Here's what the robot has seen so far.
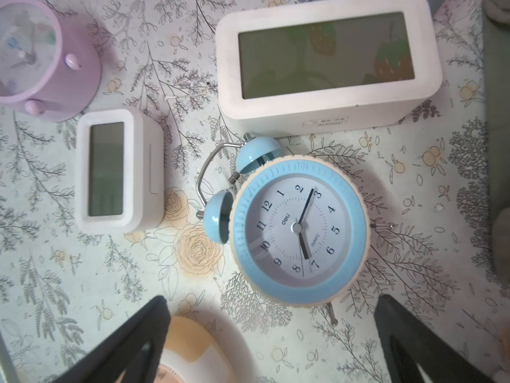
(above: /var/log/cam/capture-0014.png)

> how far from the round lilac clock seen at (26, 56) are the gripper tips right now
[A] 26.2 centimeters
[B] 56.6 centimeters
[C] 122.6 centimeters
[A]
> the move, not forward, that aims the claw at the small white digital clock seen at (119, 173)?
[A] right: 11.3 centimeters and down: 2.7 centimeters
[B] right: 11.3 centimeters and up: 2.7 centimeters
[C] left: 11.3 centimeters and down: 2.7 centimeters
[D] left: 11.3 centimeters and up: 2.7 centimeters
[D]
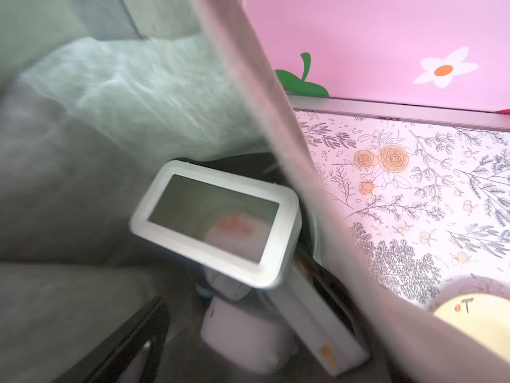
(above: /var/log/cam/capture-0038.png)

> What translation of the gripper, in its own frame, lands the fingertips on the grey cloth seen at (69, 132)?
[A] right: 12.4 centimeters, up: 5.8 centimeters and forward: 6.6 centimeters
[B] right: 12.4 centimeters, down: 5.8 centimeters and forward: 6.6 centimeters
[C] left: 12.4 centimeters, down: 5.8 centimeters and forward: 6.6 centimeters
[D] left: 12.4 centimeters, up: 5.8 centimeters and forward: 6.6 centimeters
[D]
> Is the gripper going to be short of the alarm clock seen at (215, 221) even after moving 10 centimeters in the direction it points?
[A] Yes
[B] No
[B]
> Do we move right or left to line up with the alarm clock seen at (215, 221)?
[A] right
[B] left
[B]
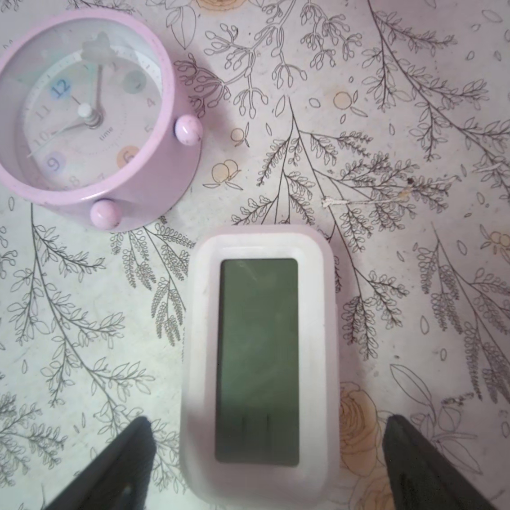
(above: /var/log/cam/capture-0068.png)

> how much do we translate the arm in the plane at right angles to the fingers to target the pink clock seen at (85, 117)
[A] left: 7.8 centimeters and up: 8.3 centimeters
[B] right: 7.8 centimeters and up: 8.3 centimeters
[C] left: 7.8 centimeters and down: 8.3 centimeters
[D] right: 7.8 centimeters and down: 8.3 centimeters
[A]
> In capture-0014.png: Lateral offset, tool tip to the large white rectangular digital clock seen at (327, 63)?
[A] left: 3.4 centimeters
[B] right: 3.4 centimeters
[B]
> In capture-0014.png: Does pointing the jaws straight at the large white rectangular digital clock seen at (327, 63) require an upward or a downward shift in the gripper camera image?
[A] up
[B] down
[A]
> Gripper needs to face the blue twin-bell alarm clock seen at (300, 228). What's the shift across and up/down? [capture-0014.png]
Right: 1.6 centimeters and up: 1.1 centimeters.
